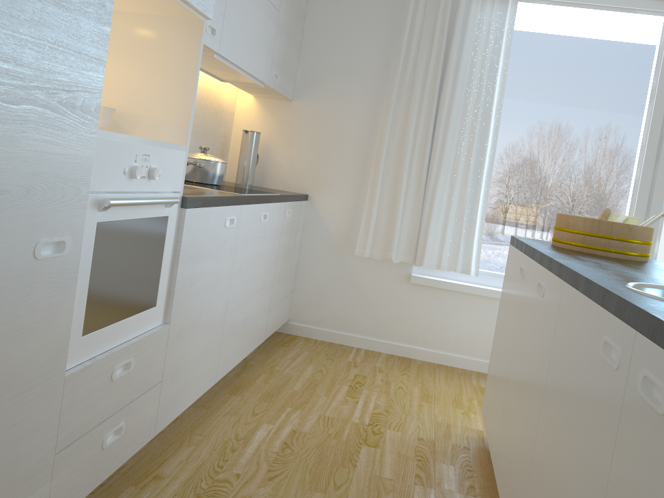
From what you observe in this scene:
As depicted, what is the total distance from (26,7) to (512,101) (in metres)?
3.25

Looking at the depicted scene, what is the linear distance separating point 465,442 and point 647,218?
6.50 ft

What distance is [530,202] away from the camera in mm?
3874

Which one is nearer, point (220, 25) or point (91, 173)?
point (91, 173)

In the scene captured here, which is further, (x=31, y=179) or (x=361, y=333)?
(x=361, y=333)

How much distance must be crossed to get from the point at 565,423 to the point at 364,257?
8.55 ft

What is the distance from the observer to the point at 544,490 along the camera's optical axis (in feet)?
5.03

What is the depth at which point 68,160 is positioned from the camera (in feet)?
4.45

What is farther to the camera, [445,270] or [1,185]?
[445,270]

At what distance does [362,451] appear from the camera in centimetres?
253

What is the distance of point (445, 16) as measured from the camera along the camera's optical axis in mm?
3695

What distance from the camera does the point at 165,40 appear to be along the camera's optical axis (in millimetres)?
1996

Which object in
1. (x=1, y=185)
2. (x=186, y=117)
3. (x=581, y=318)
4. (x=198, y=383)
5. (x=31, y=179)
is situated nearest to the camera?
(x=1, y=185)

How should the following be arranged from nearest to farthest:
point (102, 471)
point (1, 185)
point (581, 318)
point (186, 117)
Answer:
point (1, 185) → point (581, 318) → point (102, 471) → point (186, 117)

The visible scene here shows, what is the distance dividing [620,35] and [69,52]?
138 inches

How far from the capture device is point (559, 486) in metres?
1.41

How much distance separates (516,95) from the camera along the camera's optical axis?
12.5 feet

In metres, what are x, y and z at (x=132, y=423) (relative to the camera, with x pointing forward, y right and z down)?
(1.95, -0.63, 0.55)

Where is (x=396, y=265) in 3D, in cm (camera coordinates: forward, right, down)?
(396, 42, 10)

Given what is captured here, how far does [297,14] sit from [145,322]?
8.16ft

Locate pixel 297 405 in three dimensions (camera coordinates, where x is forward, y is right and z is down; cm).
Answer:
(291, -16, 74)

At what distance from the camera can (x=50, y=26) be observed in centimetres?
121

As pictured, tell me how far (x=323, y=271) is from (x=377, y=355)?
651 mm
